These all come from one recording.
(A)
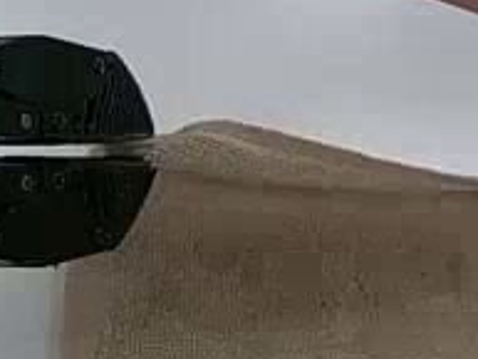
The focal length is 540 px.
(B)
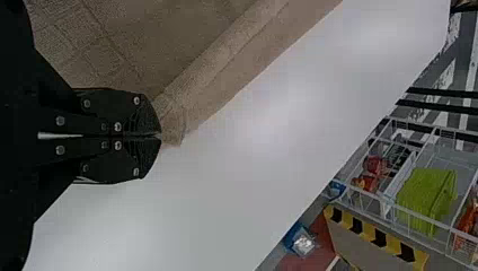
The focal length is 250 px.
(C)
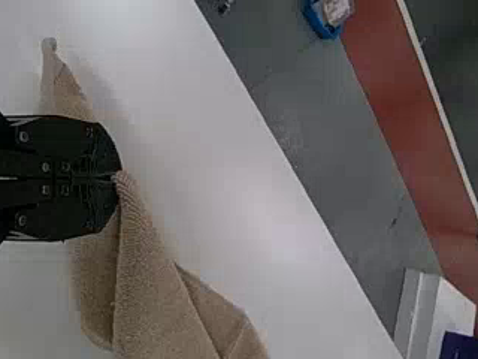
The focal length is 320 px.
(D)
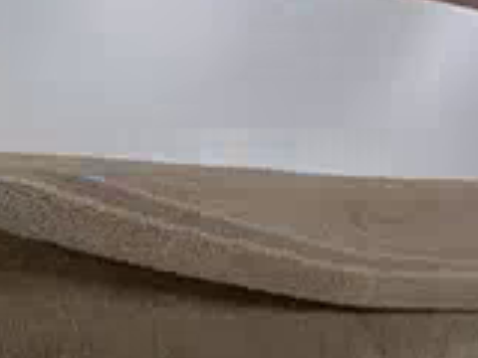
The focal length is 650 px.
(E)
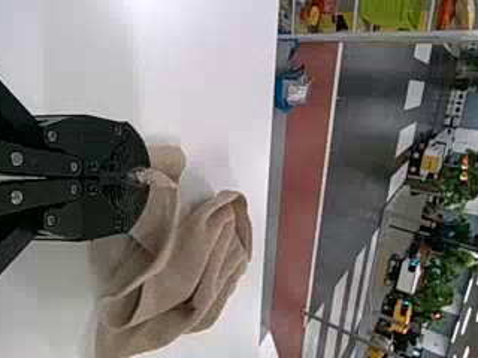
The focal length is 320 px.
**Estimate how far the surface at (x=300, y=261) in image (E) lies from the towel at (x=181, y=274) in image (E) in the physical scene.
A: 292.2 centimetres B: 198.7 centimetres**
A: 292.2 centimetres

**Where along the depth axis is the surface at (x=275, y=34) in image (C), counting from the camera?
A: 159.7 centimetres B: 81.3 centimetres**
A: 159.7 centimetres

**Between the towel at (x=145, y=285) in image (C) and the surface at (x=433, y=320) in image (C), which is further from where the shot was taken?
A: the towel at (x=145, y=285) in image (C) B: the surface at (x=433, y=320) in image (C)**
B: the surface at (x=433, y=320) in image (C)

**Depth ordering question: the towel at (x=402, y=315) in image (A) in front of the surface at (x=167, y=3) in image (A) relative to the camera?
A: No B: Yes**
B: Yes

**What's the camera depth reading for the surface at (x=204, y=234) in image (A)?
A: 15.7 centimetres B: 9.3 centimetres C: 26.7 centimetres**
C: 26.7 centimetres

